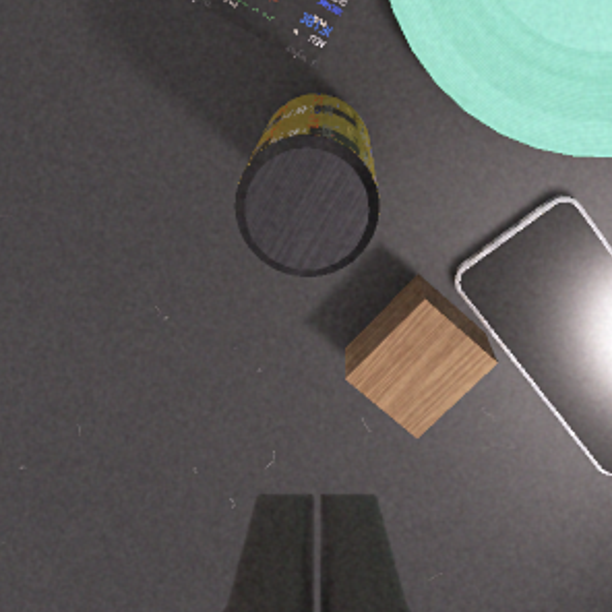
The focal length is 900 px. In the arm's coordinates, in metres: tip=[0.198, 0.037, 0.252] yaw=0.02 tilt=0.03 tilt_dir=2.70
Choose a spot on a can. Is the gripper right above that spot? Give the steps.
Can: pixel (309, 189)
Spot straight below the gripper: (332, 199)
Gap right in the picture ≈ -0.009 m
Gap up in the picture ≈ 0.004 m
Picture right, in the arm's axes = (cos(yaw), sin(yaw)) = (cos(0.02), sin(0.02)) = (1.000, 0.020)
Picture up, in the arm's axes = (-sin(yaw), cos(yaw)) = (-0.020, 1.000)
Move = gap right × picture right + gap up × picture up = -0.009 × (1.000, 0.020) + 0.004 × (-0.020, 1.000) = (-0.009, 0.004) m
New position = tip + move = (0.198, 0.037) + (-0.009, 0.004) = (0.189, 0.041) m
Length of the move = √((-0.009)² + 0.004²) = 0.010 m
Lined up (within 0.02 m)? 0.010 < 0.02, so yes
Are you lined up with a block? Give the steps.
Block: pixel (418, 356)
Spot straight below the gripper: (332, 199)
Gap right in the picture ≈ 0.041 m
Gap up in the picture ≈ -0.100 m
Picture right, in the arm's axes = (cos(yaw), sin(yaw)) = (cos(0.02), sin(0.02)) = (1.000, 0.020)
Picture up, in the arm's axes = (-sin(yaw), cos(yaw)) = (-0.020, 1.000)
Move = gap right × picture right + gap up × picture up = 0.041 × (1.000, 0.020) + (-0.100) × (-0.020, 1.000) = (0.043, -0.099) m
New position = tip + move = (0.198, 0.037) + (0.043, -0.099) = (0.241, -0.062) m
Length of the move = √(0.043² + (-0.099)²) = 0.108 m
Lined up (within 0.02 m)? 0.108 ≥ 0.02, so no
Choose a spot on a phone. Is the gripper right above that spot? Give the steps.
Phone: pixel (586, 335)
Spot straight below the gripper: (332, 199)
Gap right in the picture ≈ 0.131 m
Gap up in the picture ≈ -0.102 m
Picture right, in the arm's axes = (cos(yaw), sin(yaw)) = (cos(0.02), sin(0.02)) = (1.000, 0.020)
Picture up, in the arm's axes = (-sin(yaw), cos(yaw)) = (-0.020, 1.000)
Move = gap right × picture right + gap up × picture up = 0.131 × (1.000, 0.020) + (-0.102) × (-0.020, 1.000) = (0.133, -0.099) m
New position = tip + move = (0.198, 0.037) + (0.133, -0.099) = (0.331, -0.062) m
Length of the move = √(0.133² + (-0.099)²) = 0.166 m
Lined up (within 0.02 m)? 0.166 ≥ 0.02, so no
